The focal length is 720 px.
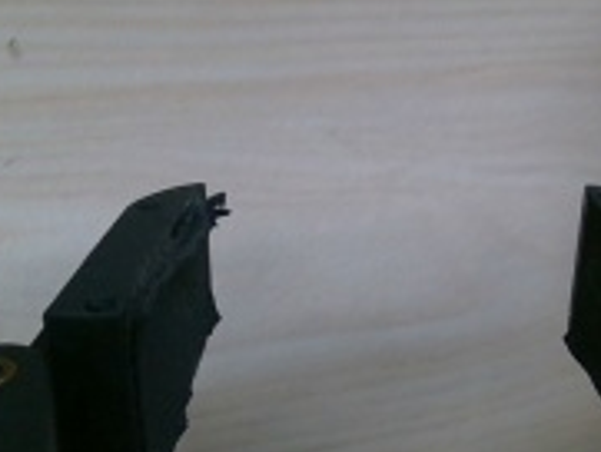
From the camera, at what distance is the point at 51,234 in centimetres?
13.6

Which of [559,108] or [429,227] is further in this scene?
[559,108]

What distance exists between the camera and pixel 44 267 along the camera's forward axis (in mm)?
132

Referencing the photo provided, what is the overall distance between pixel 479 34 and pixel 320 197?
6.5cm

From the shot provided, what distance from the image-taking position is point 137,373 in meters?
0.073

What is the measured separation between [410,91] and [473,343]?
2.39 inches

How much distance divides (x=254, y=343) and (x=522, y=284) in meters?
0.055

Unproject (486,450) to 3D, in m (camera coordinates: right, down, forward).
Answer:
(0.033, 0.039, 0.125)

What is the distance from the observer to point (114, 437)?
0.243ft

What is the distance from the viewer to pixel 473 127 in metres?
0.161

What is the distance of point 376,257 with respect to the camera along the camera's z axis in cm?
14.1

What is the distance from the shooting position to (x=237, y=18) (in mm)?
168

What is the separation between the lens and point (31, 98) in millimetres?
150

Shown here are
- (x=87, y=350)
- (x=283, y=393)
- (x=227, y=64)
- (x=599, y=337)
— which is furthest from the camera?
(x=227, y=64)

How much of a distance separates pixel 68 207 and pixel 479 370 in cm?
8.3

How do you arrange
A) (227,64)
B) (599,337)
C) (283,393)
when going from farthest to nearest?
1. (227,64)
2. (283,393)
3. (599,337)

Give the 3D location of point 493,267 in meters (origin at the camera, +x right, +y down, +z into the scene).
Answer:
(0.039, 0.008, 0.143)

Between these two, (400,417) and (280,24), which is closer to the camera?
(400,417)

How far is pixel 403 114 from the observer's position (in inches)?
6.30

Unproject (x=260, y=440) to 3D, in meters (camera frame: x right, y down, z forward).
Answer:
(-0.006, 0.036, 0.122)

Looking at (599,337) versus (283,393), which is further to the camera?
(283,393)

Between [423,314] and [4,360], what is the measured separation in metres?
0.084
